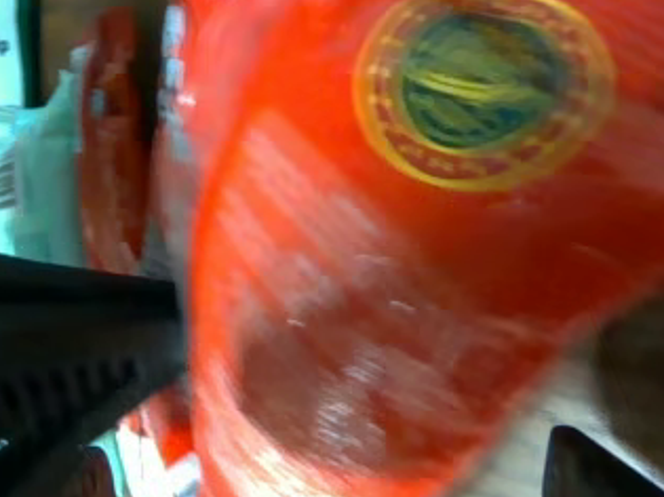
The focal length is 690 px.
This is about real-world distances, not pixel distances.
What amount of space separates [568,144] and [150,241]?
11.1 cm

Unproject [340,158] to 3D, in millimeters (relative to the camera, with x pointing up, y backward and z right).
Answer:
(11, -88, 1)

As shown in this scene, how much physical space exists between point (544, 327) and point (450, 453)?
0.99 inches

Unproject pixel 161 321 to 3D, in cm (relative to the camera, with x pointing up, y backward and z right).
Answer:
(-1.6, -14.6, -3.7)

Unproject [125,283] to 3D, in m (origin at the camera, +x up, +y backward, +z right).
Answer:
(-0.008, -0.151, -0.046)

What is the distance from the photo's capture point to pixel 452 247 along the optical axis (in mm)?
83

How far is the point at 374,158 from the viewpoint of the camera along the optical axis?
0.280 ft

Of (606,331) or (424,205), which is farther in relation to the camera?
(606,331)

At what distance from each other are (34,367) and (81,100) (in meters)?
0.091

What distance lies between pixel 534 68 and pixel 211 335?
0.062m

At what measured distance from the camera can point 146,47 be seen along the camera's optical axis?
18.8cm

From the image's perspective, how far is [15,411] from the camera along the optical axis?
131mm

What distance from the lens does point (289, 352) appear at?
100mm

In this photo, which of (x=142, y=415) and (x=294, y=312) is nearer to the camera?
(x=294, y=312)

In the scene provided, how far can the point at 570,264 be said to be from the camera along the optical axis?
0.263 ft

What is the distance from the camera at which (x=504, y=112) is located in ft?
0.260

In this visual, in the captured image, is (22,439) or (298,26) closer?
(298,26)

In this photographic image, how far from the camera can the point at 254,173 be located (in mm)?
96

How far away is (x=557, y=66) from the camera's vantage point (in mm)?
79

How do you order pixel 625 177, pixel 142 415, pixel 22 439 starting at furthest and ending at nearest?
pixel 142 415
pixel 22 439
pixel 625 177

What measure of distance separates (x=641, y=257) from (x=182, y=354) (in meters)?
0.105

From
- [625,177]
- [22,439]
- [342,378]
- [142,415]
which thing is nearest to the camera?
[625,177]

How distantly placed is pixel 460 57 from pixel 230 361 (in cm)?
5.7
